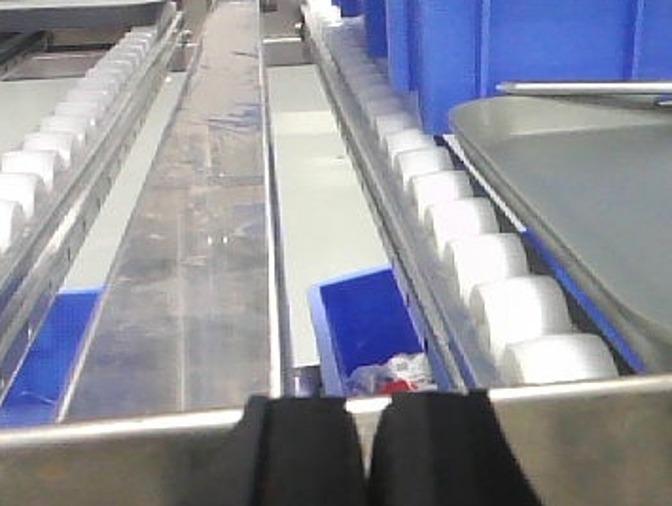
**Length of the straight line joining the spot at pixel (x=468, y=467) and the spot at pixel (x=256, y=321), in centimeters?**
around 12.9 cm

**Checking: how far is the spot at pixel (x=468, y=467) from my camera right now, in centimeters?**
around 9.1 cm

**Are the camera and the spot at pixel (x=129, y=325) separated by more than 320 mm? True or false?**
false

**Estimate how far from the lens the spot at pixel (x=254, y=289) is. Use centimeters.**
around 23.0 cm

